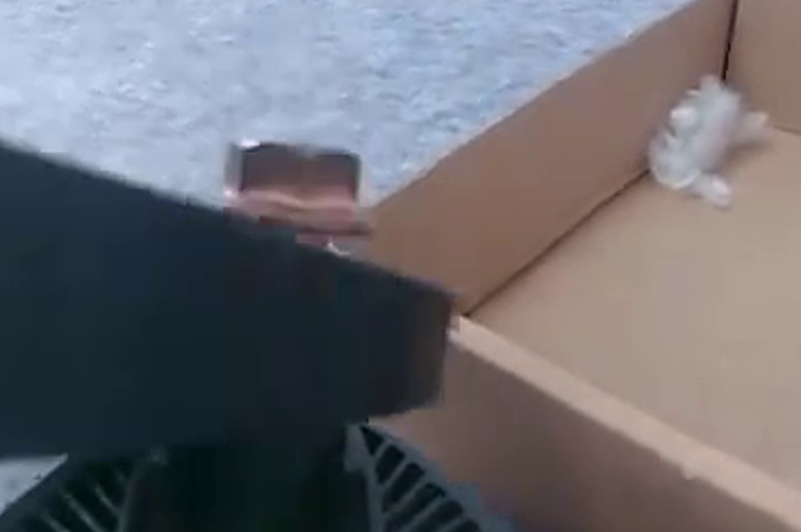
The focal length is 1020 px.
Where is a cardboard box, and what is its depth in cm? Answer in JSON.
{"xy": [747, 408], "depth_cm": 18.9}
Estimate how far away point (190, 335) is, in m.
0.087
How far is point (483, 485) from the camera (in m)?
0.168
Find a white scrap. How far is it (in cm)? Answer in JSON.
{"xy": [713, 121], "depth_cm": 25.2}
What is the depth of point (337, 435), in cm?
11.6
